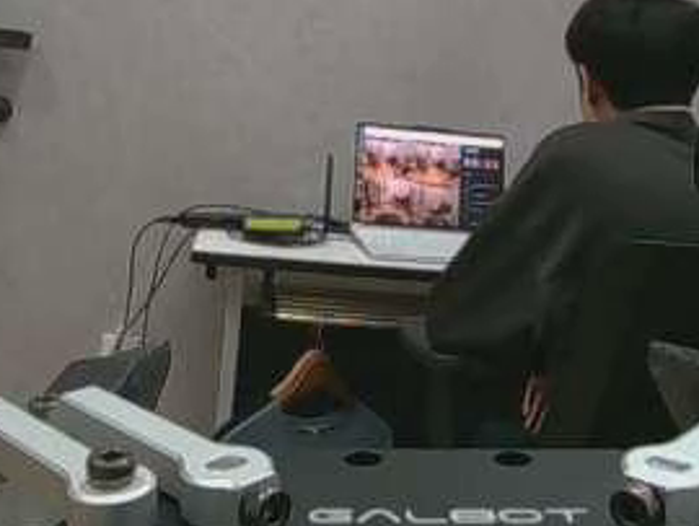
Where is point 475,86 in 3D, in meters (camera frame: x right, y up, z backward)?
(0.299, 0.421, -2.382)

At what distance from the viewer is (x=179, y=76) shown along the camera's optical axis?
7.601 feet

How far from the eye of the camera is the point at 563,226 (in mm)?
1299

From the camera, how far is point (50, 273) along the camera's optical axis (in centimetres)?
237.0

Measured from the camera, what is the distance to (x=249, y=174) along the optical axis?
7.782ft

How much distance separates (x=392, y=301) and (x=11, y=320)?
0.924 m

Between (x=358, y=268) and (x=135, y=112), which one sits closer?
(x=358, y=268)

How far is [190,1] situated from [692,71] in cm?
129.8

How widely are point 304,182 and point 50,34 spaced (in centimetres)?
67.4

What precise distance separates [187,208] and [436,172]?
0.543 m

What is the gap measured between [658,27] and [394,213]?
94.5 centimetres

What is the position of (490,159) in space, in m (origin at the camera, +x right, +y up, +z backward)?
(0.315, 0.234, -2.251)

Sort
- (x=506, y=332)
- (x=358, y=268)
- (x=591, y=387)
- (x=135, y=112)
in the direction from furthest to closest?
(x=135, y=112)
(x=358, y=268)
(x=506, y=332)
(x=591, y=387)

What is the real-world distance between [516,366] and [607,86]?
0.404 meters

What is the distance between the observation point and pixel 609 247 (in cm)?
111.5

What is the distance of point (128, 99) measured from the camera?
2316mm

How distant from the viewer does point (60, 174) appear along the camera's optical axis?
2.333 metres

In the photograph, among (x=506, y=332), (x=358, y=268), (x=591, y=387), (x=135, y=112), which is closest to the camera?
(x=591, y=387)

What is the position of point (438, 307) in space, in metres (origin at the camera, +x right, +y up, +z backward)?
(0.122, -0.057, -1.398)

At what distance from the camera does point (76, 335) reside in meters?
2.401

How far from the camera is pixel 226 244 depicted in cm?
195.5

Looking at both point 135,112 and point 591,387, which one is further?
point 135,112

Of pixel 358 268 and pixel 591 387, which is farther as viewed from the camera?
pixel 358 268
